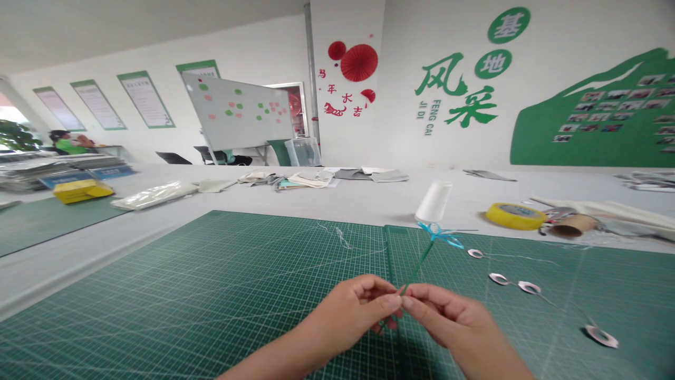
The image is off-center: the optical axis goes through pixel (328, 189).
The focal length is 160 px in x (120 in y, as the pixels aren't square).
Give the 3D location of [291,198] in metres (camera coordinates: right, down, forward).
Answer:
(-0.158, 0.052, 0.701)

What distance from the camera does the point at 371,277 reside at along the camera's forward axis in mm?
219

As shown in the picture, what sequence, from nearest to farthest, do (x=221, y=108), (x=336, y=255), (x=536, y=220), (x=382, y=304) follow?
(x=382, y=304) < (x=336, y=255) < (x=536, y=220) < (x=221, y=108)

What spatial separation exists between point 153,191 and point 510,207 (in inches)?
56.67

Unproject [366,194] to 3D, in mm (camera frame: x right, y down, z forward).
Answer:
(165, 31, 703)

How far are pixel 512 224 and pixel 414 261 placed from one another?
0.39 meters

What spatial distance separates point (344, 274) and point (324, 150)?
2.81 m

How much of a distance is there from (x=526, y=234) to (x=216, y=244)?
33.12 inches

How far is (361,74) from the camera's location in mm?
2084

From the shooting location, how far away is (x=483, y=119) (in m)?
2.46

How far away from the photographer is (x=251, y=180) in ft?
3.07

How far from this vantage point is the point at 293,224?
0.50 metres

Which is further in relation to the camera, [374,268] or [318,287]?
[374,268]

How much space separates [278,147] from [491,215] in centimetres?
258.6

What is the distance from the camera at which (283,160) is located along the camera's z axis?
2654 millimetres

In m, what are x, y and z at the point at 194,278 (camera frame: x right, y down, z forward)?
(-0.276, 0.244, 0.336)

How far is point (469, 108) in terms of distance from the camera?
7.979 ft

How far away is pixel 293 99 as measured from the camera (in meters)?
2.93

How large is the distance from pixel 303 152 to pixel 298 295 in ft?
9.18

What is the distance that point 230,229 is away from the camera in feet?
1.64

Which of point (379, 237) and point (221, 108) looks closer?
point (379, 237)

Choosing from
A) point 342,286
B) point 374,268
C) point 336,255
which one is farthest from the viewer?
point 336,255

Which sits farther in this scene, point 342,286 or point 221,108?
point 221,108
